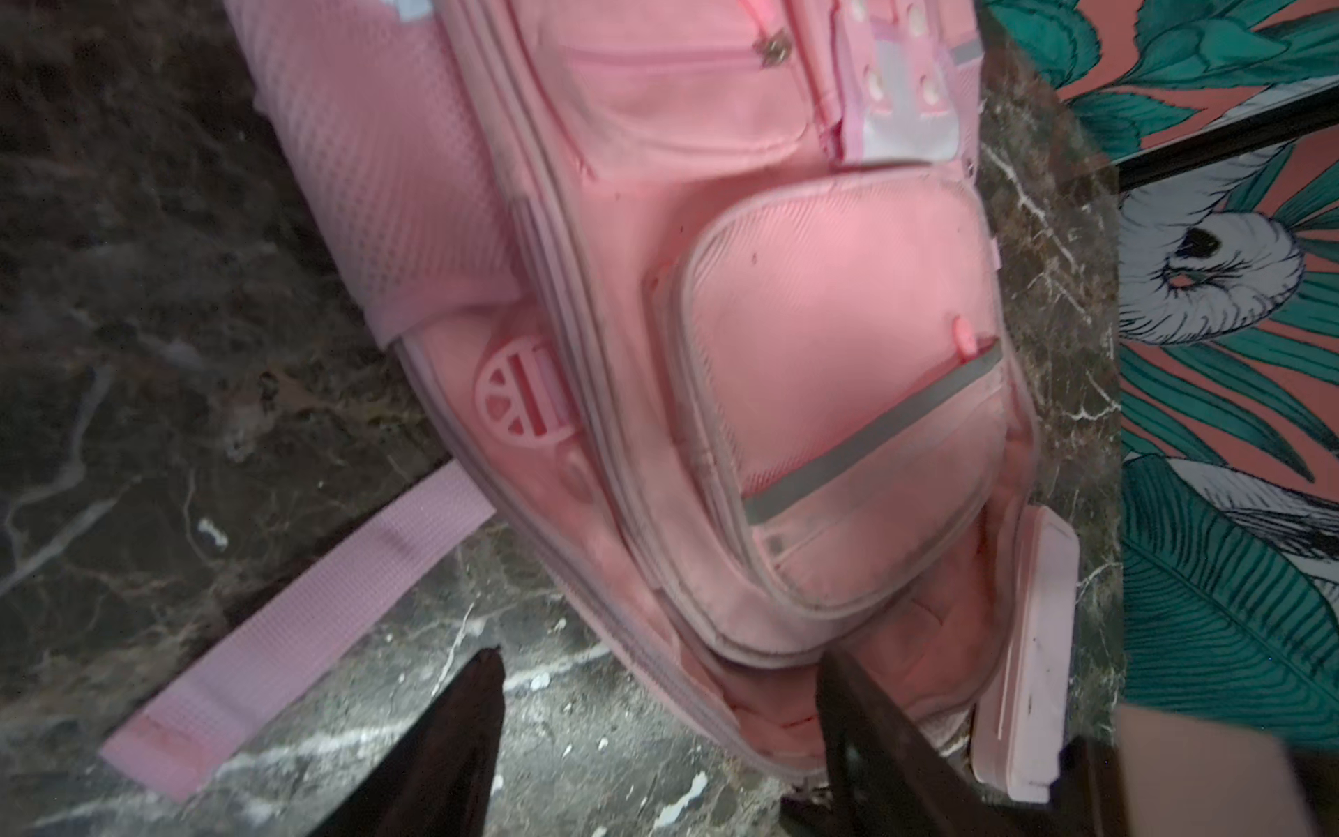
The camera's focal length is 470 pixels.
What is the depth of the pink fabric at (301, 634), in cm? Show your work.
Real size ≈ 2.7 cm
Edges: (271, 601), (331, 666)
Size in pixels = sqrt((331 - 271)^2 + (666 - 601)^2) = 88 px
Depth = focal length * real size / size in pixels = 470 * 2.7 / 88 = 14.4 cm
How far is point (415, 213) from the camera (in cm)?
12.5
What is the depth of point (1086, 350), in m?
0.529
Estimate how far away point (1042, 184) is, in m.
0.480
